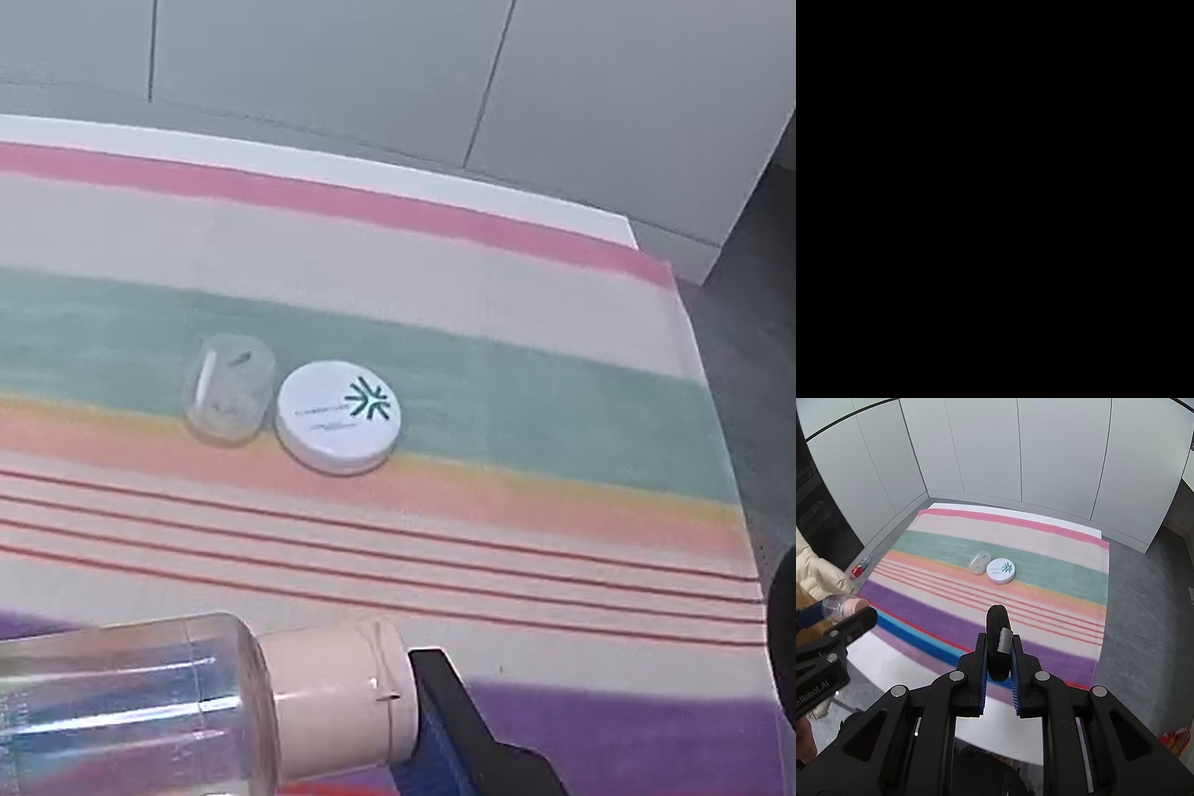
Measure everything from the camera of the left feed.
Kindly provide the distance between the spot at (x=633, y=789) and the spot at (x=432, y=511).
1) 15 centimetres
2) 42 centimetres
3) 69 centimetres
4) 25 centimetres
1)
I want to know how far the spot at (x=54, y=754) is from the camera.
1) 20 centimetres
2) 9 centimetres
2)
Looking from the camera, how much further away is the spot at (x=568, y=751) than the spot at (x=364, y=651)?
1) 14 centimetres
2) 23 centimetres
2)
